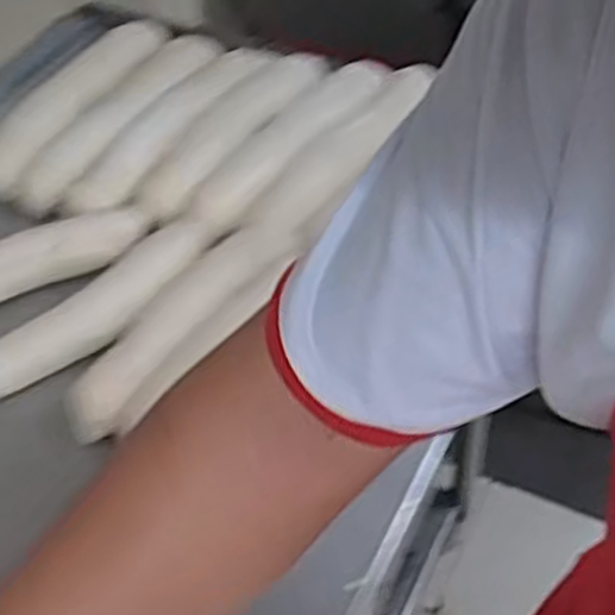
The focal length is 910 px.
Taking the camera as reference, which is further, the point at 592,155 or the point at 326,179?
the point at 326,179

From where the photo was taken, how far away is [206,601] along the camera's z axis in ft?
1.290

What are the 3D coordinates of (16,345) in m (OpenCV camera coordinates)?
(-0.234, 0.030, 0.731)

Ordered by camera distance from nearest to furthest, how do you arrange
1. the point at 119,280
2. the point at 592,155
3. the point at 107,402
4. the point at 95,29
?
the point at 592,155 → the point at 107,402 → the point at 119,280 → the point at 95,29

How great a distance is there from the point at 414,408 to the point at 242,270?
43.8cm

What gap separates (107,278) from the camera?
768mm

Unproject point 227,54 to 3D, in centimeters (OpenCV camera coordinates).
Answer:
(-8.7, -27.7, 99.2)

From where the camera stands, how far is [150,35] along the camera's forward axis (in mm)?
1033

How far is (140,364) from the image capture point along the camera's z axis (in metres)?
0.715

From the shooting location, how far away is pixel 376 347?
1.128 ft

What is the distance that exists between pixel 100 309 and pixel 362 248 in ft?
1.482

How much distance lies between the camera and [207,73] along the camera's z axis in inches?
38.05

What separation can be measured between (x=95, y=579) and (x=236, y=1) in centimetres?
105.9

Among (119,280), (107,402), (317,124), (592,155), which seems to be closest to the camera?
(592,155)

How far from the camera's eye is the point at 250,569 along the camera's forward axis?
39.9cm

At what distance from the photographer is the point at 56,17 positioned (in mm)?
1104

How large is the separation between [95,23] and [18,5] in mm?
104

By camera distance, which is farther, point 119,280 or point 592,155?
point 119,280

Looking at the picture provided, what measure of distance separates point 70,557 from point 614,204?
0.251 meters

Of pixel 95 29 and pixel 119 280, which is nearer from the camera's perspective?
pixel 119 280

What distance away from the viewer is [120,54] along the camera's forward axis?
3.318 ft

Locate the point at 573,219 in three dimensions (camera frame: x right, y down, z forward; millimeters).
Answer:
(80, -26, 271)

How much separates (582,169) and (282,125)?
0.659 m
